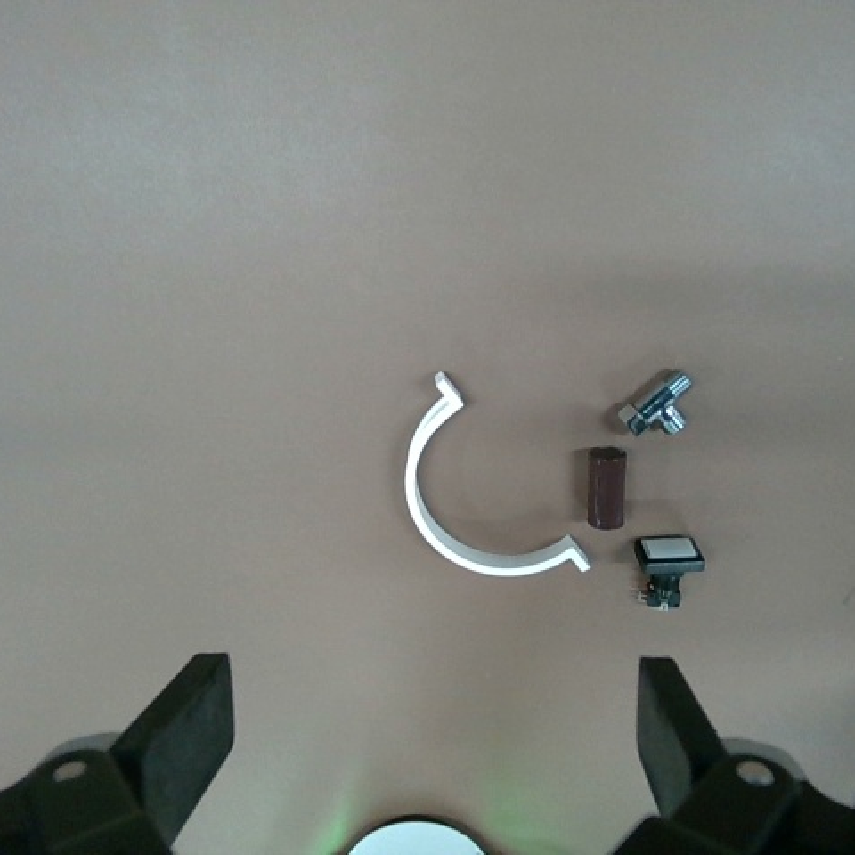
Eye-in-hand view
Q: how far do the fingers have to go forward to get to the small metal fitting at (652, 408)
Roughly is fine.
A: 37 centimetres
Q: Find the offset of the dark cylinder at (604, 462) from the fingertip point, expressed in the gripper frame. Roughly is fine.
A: 11 centimetres right, 1 centimetre up, 37 centimetres forward
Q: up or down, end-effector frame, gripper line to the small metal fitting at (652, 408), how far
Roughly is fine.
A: 5 centimetres up
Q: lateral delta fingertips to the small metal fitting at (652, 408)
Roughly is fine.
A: 14 centimetres right
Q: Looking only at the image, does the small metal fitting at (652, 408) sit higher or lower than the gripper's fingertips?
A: higher
